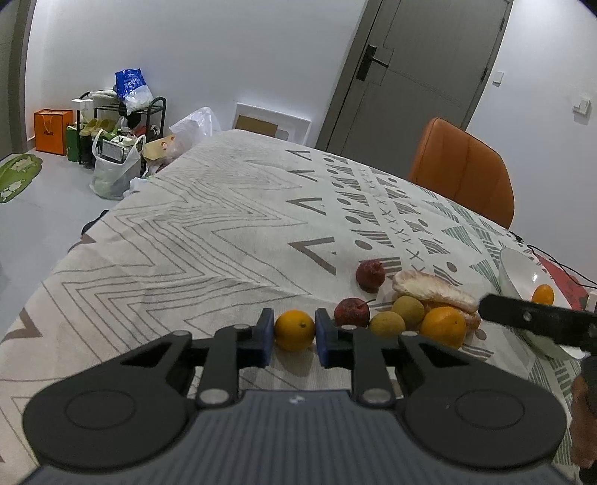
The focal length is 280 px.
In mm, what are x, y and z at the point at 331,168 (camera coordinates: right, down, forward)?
(55, -128, 421)

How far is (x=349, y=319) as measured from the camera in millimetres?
177

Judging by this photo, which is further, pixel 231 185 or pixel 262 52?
pixel 262 52

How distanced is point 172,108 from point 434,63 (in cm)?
164.1

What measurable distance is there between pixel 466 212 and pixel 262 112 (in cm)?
133.7

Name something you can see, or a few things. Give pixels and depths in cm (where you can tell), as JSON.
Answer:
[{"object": "black cable", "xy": [556, 262]}, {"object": "patterned tablecloth", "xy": [208, 238], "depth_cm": 21.2}, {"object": "orange chair", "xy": [463, 174], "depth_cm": 74.4}, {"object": "small orange", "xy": [293, 331], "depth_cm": 13.4}, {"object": "rack", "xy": [78, 137], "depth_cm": 131.9}]

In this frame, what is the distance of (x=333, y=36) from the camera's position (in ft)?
3.950

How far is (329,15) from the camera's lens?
112.1cm

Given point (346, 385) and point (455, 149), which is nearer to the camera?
point (346, 385)

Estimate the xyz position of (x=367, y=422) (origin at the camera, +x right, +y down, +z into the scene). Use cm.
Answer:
(1.5, 3.6, 4.8)

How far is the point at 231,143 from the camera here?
0.394m

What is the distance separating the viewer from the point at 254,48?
1.258 m

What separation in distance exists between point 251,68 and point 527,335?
5.494 feet

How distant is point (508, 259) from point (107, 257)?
1.509 feet

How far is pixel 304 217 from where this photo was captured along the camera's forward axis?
27.6 centimetres

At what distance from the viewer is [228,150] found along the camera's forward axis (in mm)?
367

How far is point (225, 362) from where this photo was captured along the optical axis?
2.95 inches

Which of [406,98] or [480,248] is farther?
[406,98]
